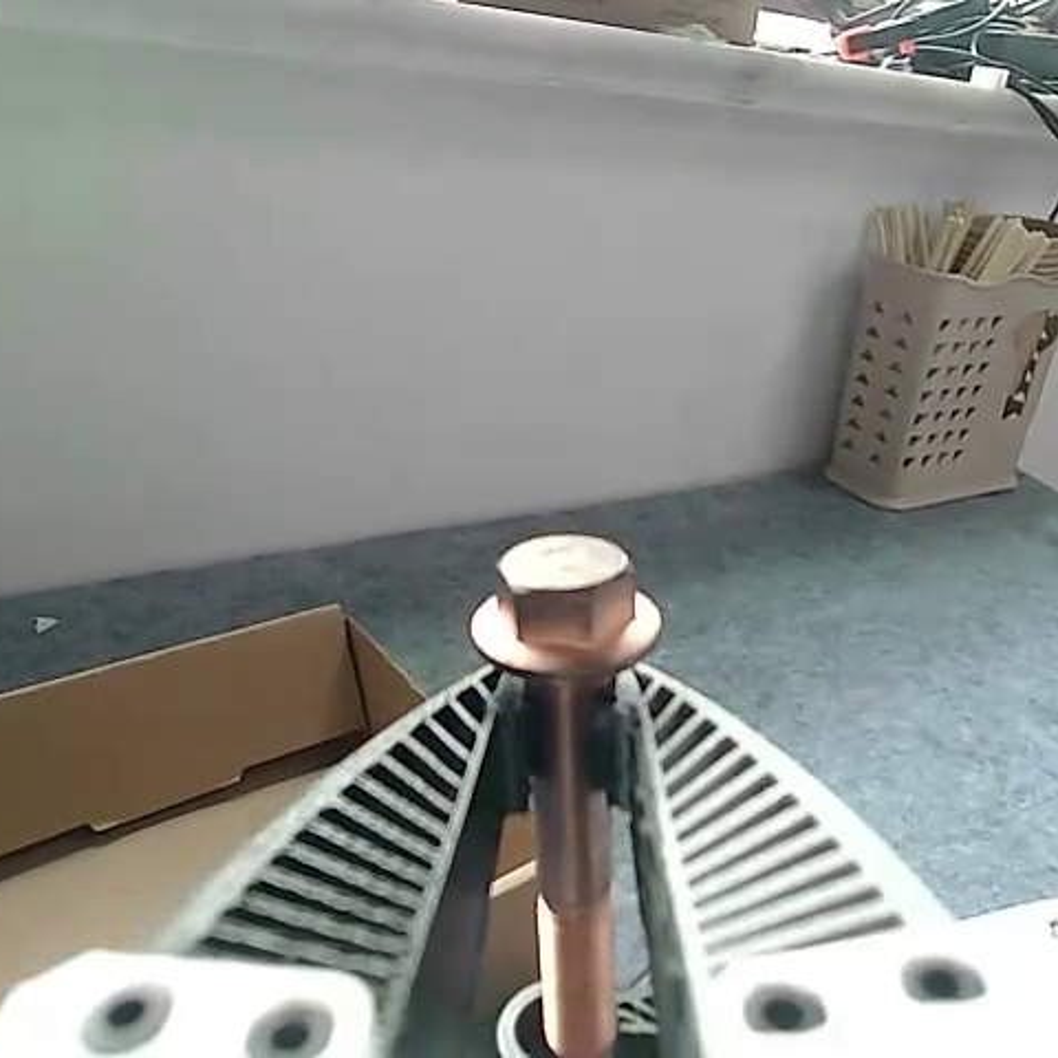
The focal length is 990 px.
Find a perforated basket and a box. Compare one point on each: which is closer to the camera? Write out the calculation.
Perforated basket: at (951, 353), depth ≈ 63.6 cm
Box: at (69, 805), depth ≈ 32.5 cm
Depths: 32.5 < 63.6
Closer: box
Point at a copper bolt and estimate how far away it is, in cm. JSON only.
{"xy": [569, 618], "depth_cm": 11.6}
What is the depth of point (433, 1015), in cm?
8.5
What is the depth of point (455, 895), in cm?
9.5
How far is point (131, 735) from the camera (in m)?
0.336
